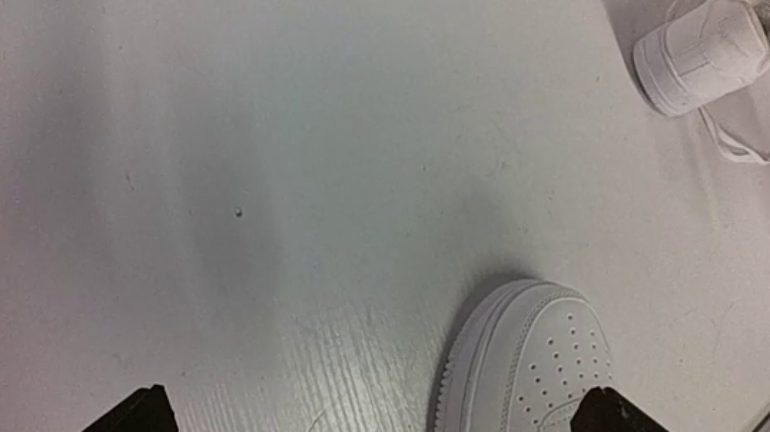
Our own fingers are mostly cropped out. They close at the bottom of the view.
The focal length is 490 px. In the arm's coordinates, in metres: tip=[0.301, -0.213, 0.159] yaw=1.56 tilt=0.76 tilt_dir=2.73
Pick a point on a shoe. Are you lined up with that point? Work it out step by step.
Shoe: pixel (530, 352)
Going straight down, the gripper lands at: (274, 342)
Gap right in the image ≈ 0.122 m
Gap up in the image ≈ -0.007 m
Image right, in the arm's axes = (cos(yaw), sin(yaw)) = (cos(1.56), sin(1.56)) = (0.011, 1.000)
Image up, in the arm's axes = (-sin(yaw), cos(yaw)) = (-1.000, 0.011)
Move = gap right · image right + gap up · image up = 0.122 · (0.011, 1.000) + (-0.007) · (-1.000, 0.011) = (0.008, 0.122) m
Goal = tip + move = (0.301, -0.213) + (0.008, 0.122) = (0.309, -0.091) m
Length of the move = √(0.008² + 0.122²) = 0.122 m
Lined up (within 0.02 m)? 0.122 ≥ 0.02, so no
